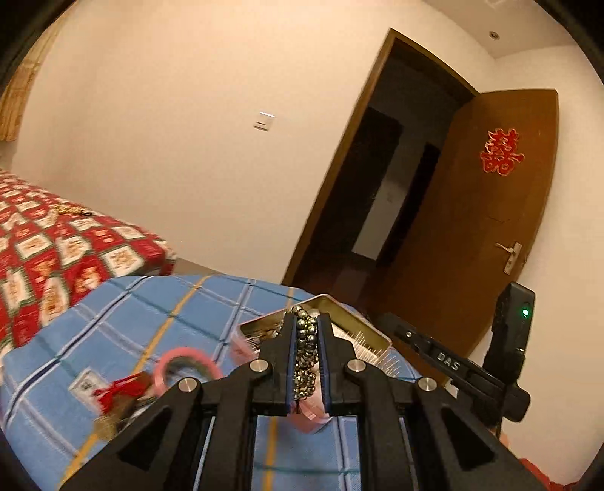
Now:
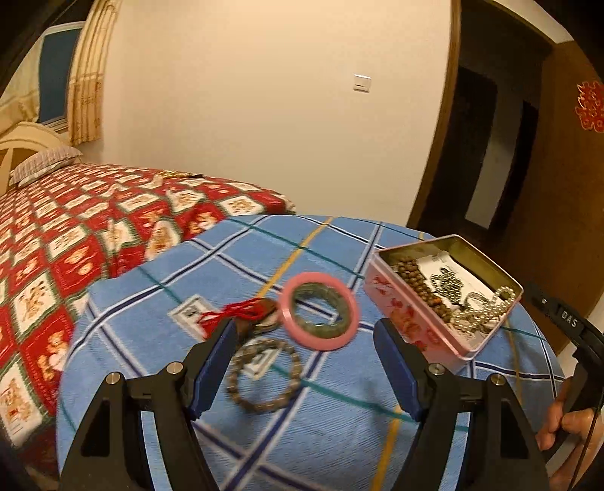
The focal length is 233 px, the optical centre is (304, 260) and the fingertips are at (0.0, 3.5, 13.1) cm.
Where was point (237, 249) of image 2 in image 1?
[117, 317]
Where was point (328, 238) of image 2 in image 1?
[198, 304]
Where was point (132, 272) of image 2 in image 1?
[33, 342]
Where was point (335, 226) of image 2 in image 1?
[206, 289]
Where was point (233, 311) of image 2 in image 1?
[119, 388]
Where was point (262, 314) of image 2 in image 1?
[142, 389]
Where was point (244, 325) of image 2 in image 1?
[129, 400]
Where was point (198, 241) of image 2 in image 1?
[83, 307]
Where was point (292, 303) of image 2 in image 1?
[166, 376]
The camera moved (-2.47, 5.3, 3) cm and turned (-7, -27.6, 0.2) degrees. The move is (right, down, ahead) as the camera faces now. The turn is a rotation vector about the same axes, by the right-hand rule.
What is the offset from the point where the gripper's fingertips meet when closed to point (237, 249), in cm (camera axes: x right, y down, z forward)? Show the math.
Match in image 1: (117, 317)
Lens distortion: too large to triangulate
Depth by eye ≈ 27.0 cm
Right of the camera ≈ -8.0 cm
Down from the camera ≈ -1.4 cm
From the fingertips = (right, down, depth) − fingertips = (-8.0, -1.4, 27.0) − (0.0, 3.5, 13.1) = (-8.0, -4.9, 13.9) cm
Would closing now pinch that exact spot? no
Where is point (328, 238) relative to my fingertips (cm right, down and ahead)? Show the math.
Match in image 1: (198, 304)
Lens distortion: too large to triangulate
Depth by eye ≈ 32.4 cm
Right of the camera = (x − centre x) × depth ÷ focal length = (328 − 304) × 32.4 ÷ 233 = 3.3 cm
Down from the camera = (y − centre y) × depth ÷ focal length = (238 − 260) × 32.4 ÷ 233 = -3.1 cm
From the fingertips = (right, down, depth) − fingertips = (3.3, -3.1, 32.4) − (0.0, 3.5, 13.1) = (3.3, -6.6, 19.3) cm
Would closing now pinch that exact spot? no
